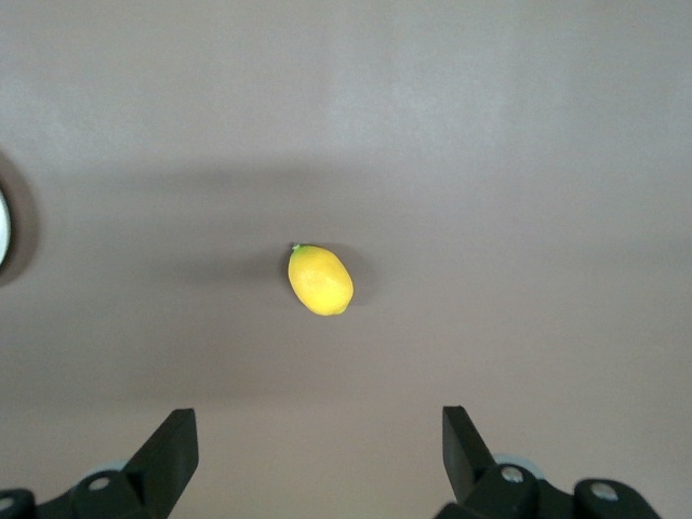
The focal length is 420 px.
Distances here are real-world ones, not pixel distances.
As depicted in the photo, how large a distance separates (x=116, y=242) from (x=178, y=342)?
14.2cm

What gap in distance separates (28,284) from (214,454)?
31.9cm

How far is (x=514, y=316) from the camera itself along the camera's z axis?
52.2 cm

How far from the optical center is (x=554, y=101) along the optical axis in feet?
1.50

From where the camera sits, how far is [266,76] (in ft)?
1.46

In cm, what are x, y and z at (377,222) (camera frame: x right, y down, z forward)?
(3.4, -4.5, 48.9)

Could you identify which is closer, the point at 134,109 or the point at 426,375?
the point at 134,109

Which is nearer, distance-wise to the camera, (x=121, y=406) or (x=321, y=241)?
(x=321, y=241)

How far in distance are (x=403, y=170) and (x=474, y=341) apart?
0.765 ft

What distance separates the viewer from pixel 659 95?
456 mm

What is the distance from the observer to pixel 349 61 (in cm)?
44.1

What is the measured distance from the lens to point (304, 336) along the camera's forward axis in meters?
0.53

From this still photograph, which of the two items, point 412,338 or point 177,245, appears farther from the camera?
point 412,338

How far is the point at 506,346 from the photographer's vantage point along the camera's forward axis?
1.750ft

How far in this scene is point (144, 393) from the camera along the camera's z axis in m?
0.54

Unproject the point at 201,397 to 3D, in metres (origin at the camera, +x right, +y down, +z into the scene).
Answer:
(-0.192, 0.178, 0.544)

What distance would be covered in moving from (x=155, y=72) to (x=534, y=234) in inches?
18.17
